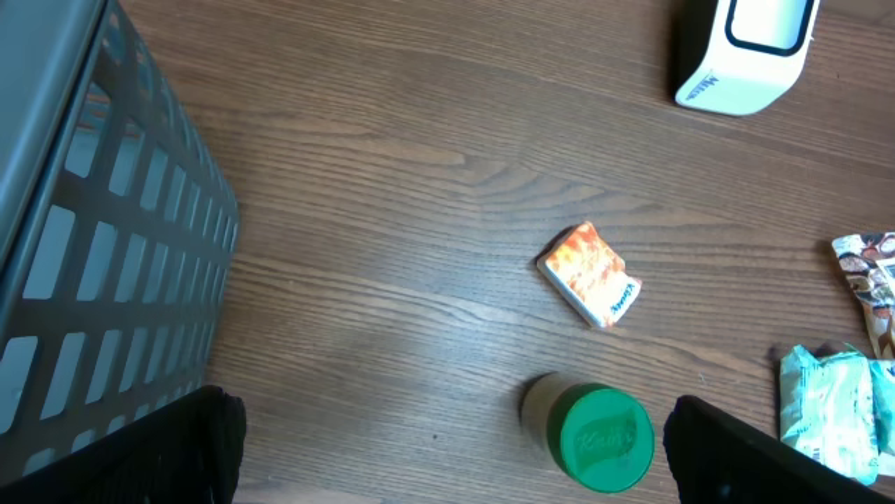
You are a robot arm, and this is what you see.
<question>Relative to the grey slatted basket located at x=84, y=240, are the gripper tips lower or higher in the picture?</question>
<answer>lower</answer>
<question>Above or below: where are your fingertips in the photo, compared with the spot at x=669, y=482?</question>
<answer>above</answer>
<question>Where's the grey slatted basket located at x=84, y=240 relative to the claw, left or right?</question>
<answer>left</answer>
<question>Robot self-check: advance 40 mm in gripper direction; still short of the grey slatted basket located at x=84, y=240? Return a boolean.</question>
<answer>true</answer>
